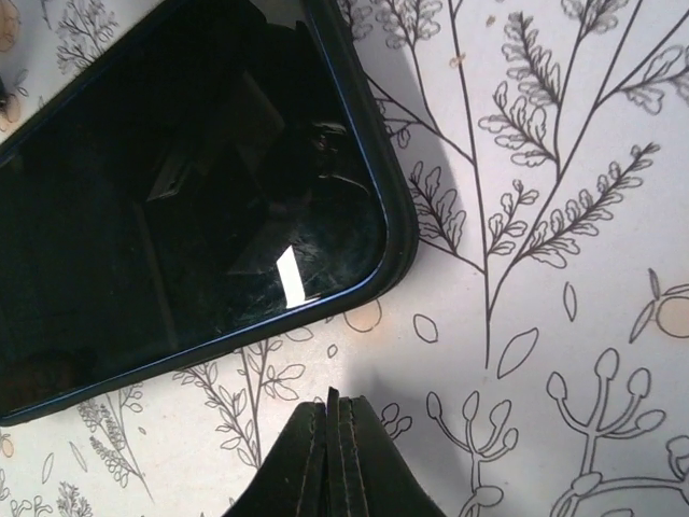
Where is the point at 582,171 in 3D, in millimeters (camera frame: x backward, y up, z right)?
(-79, 15, 40)

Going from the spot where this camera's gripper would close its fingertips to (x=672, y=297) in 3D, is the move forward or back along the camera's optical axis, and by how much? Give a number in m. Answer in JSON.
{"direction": "back", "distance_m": 0.020}

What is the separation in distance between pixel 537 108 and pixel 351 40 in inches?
1.51

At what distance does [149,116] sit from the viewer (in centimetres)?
10.5

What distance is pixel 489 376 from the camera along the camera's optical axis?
0.289 feet

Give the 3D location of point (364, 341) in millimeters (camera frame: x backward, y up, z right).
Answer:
(-98, -18, 4)

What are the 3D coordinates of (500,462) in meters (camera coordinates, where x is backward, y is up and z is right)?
(-0.089, -0.039, 0.030)

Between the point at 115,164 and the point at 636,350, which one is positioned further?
the point at 115,164

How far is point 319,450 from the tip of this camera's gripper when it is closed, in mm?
19

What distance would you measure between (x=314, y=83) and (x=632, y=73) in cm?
5.4

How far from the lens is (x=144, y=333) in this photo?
111 millimetres

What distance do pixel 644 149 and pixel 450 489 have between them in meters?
0.072

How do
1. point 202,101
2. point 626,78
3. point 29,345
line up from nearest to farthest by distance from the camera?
point 626,78
point 202,101
point 29,345

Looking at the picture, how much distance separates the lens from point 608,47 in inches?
2.99

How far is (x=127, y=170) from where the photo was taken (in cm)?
10.9

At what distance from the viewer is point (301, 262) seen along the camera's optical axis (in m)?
0.092

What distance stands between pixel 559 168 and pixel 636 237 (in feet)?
0.054

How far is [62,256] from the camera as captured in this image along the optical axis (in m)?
0.121

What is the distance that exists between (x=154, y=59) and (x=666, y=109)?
0.330 ft

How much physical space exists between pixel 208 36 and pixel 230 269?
0.164 ft

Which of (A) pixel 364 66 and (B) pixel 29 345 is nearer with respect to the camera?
(A) pixel 364 66

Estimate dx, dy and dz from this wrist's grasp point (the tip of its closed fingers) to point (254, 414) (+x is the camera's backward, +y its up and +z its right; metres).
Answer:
(-0.017, -0.003, -0.020)

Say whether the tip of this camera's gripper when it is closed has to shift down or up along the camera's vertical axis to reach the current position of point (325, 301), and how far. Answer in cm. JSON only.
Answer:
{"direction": "up", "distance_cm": 2.6}

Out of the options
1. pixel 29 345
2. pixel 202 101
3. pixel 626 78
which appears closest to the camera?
pixel 626 78

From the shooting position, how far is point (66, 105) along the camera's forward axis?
11.5cm

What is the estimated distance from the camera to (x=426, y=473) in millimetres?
95

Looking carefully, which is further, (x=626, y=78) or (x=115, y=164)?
(x=115, y=164)
